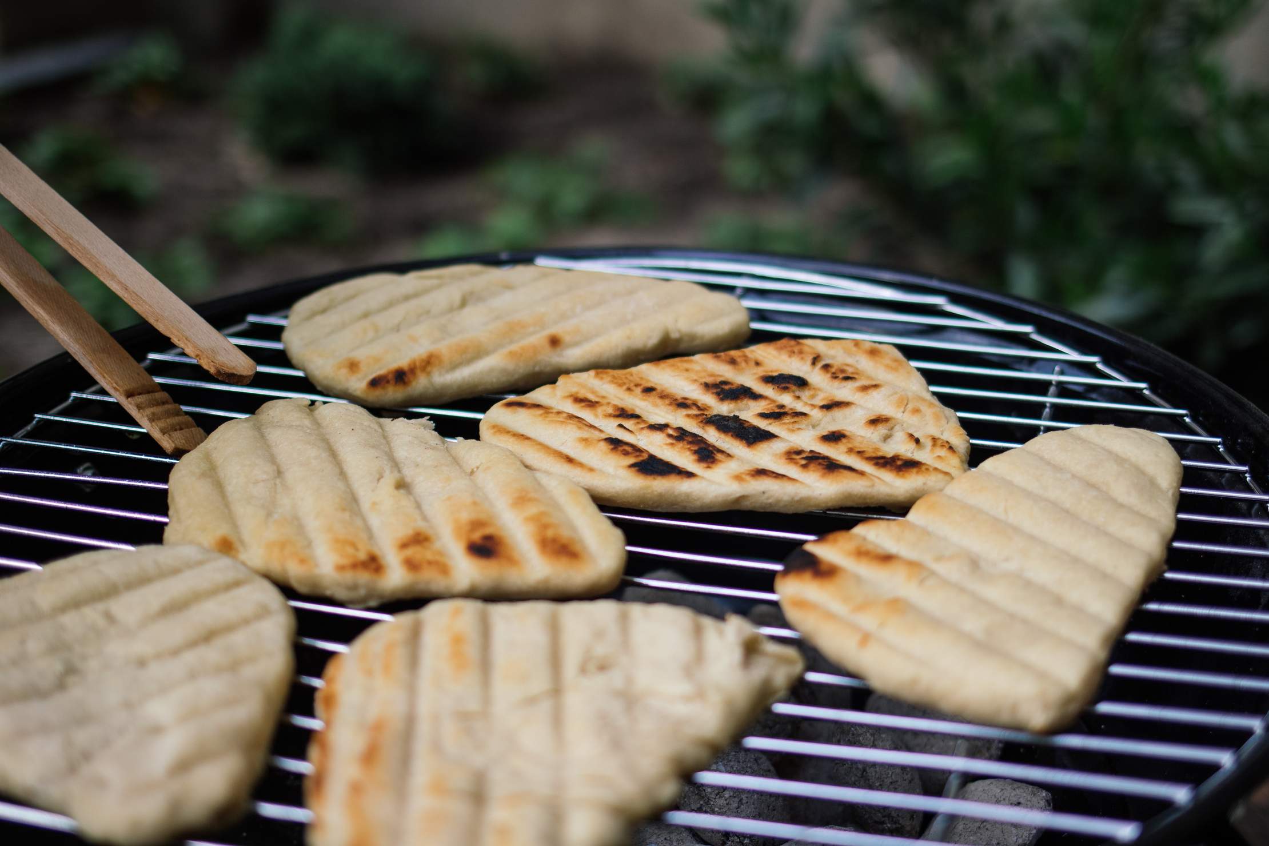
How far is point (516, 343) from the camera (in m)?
0.84
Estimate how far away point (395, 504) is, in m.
0.74
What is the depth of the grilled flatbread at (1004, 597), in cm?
71.5
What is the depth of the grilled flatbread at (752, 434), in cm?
78.5
